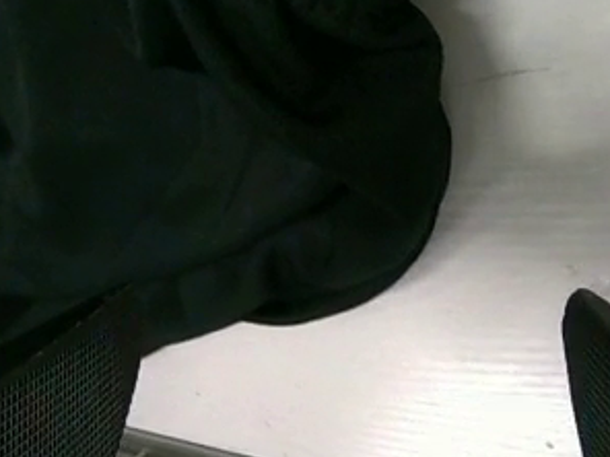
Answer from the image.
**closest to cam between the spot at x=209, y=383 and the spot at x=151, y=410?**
The spot at x=209, y=383 and the spot at x=151, y=410 differ in depth, and the closer of them is the spot at x=209, y=383.

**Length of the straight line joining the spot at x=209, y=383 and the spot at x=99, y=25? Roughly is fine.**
Taking depth into account, the spot at x=209, y=383 and the spot at x=99, y=25 are 17 cm apart.

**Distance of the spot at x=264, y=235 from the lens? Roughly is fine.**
The spot at x=264, y=235 has a depth from the camera of 22 cm.

